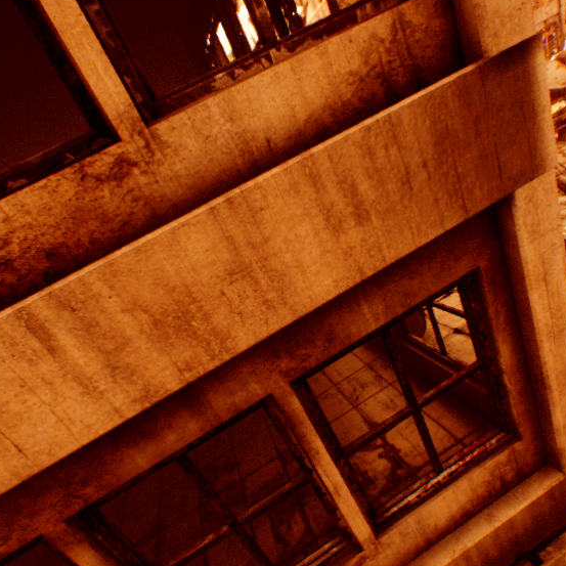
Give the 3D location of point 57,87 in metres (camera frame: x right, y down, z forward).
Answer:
(-3.82, -3.29, 5.51)

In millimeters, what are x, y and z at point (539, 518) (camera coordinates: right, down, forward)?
(2099, 1936, 2705)

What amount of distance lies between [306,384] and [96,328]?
1.21 m

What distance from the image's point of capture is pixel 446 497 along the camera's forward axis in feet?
8.20

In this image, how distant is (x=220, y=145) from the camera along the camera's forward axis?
1472mm

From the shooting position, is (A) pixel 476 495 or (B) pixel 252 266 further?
(A) pixel 476 495

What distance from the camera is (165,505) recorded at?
4.01 metres

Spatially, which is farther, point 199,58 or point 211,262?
point 199,58

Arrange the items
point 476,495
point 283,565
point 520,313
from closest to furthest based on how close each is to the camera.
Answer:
point 520,313 < point 476,495 < point 283,565

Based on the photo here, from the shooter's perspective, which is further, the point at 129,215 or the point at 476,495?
the point at 476,495

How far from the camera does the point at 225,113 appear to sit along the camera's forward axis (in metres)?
1.45

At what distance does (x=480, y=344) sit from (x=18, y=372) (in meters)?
2.68

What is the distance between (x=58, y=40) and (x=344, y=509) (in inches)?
115

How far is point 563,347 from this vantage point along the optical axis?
230 centimetres

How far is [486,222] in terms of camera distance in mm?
2023

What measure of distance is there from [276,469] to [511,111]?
154 inches

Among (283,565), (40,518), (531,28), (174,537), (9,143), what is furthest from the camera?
(9,143)

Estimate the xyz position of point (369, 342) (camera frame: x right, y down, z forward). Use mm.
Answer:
(1364, 952, 5219)

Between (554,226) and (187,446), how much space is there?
2.49 meters

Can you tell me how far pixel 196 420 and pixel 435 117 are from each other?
1938 mm

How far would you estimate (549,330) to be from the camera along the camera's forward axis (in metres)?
2.22

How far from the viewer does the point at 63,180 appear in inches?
51.7

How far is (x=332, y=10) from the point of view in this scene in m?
2.50
